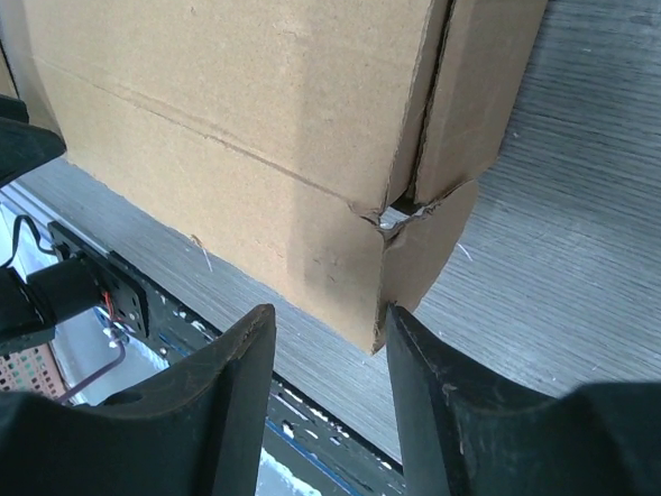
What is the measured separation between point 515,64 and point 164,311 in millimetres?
392

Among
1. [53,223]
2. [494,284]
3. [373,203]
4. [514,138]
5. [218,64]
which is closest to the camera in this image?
[373,203]

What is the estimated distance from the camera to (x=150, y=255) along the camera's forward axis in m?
0.41

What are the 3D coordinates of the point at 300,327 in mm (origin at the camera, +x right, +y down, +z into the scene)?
(-21, 55, 304)

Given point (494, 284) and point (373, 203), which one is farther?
point (494, 284)

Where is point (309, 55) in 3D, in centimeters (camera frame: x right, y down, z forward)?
(-0.6, -5.1, 11.8)

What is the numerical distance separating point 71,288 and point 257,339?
0.44m

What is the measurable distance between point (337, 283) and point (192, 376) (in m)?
0.07

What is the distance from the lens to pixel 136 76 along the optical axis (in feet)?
0.58

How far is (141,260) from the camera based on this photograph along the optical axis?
1.404ft

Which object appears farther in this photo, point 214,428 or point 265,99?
point 265,99

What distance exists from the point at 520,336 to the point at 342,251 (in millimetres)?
111

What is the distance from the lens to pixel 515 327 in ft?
0.65

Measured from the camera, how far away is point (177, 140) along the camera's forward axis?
173 mm

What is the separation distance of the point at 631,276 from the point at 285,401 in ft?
0.89

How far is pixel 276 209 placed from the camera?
0.486ft

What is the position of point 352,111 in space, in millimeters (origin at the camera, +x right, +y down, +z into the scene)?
(6, -35, 115)

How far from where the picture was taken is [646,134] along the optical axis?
0.462 feet

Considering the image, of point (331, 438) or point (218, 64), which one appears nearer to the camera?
point (218, 64)

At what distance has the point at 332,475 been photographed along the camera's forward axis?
35.6 cm

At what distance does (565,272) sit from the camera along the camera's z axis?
175mm

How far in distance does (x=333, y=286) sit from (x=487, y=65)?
3.15 inches

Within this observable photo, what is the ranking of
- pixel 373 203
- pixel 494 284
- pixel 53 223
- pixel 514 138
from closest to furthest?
pixel 373 203 < pixel 514 138 < pixel 494 284 < pixel 53 223
